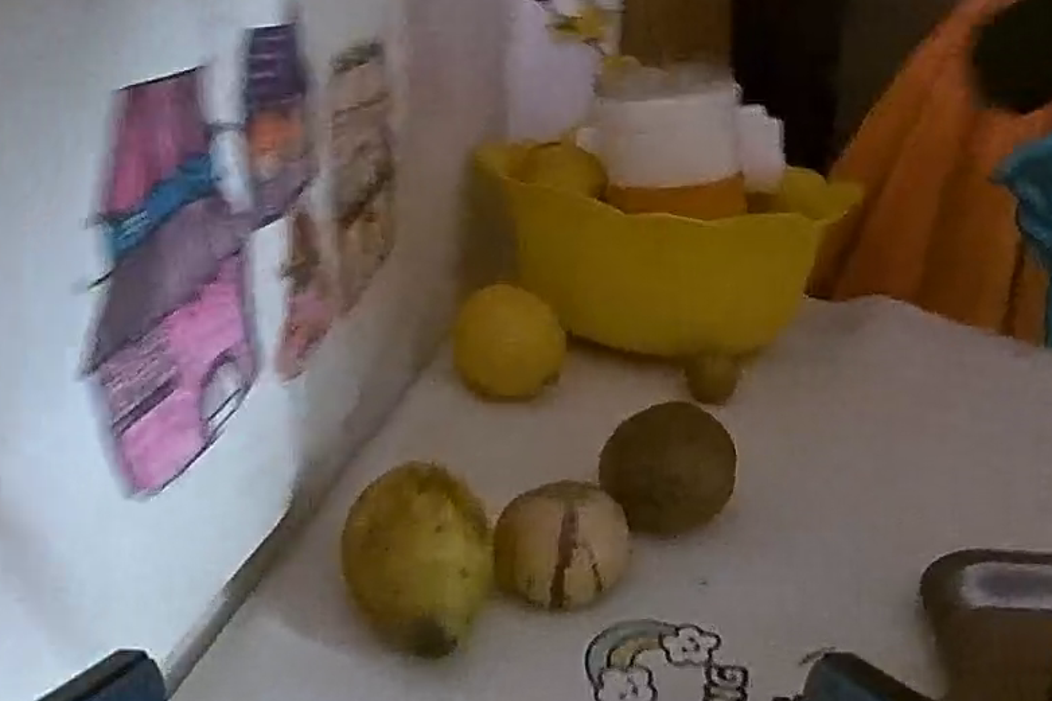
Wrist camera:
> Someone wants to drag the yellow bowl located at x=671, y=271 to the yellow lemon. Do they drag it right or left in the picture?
left
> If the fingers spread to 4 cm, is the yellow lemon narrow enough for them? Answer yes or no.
no
